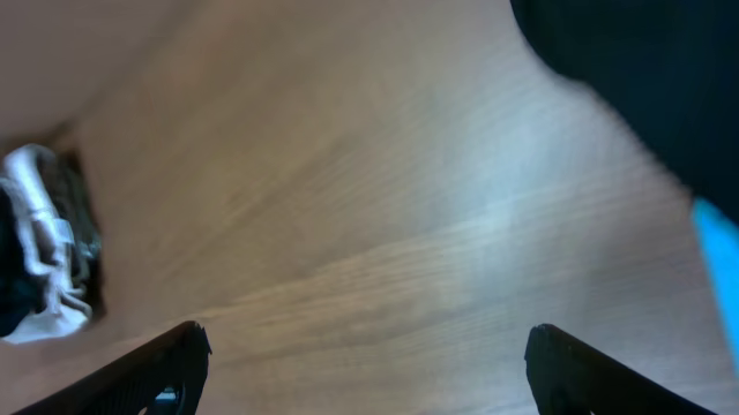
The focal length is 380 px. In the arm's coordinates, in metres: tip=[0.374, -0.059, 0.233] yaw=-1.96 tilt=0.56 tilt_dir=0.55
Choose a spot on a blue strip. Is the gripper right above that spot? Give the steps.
Blue strip: at (719, 249)
Where the gripper would land: (501, 221)
Gap right in the picture ≈ 0.139 m
Gap up in the picture ≈ -0.008 m
Picture right, in the arm's axes = (cos(yaw), sin(yaw)) = (cos(-1.96), sin(-1.96)) = (-0.379, -0.925)
Picture up, in the arm's axes = (-sin(yaw), cos(yaw)) = (0.925, -0.379)
Move = gap right × picture right + gap up × picture up = 0.139 × (-0.379, -0.925) + (-0.008) × (0.925, -0.379) = (-0.060, -0.126) m
Goal = tip + move = (0.374, -0.059) + (-0.060, -0.126) = (0.314, -0.185) m
Length of the move = √((-0.060)² + (-0.126)²) = 0.140 m
Lined up (within 0.02 m)? 0.140 ≥ 0.02, so no
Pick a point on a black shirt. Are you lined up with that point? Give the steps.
Black shirt: at (647, 80)
Where the gripper would land: (501, 221)
Gap right in the picture ≈ 0.090 m
Gap up in the picture ≈ 0.104 m
Picture right, in the arm's axes = (cos(yaw), sin(yaw)) = (cos(-1.96), sin(-1.96)) = (-0.379, -0.925)
Picture up, in the arm's axes = (-sin(yaw), cos(yaw)) = (0.925, -0.379)
Move = gap right × picture right + gap up × picture up = 0.090 × (-0.379, -0.925) + 0.104 × (0.925, -0.379) = (0.062, -0.123) m
Goal = tip + move = (0.374, -0.059) + (0.062, -0.123) = (0.436, -0.182) m
Length of the move = √(0.062² + (-0.123)²) = 0.138 m
Lined up (within 0.02 m)? 0.138 ≥ 0.02, so no
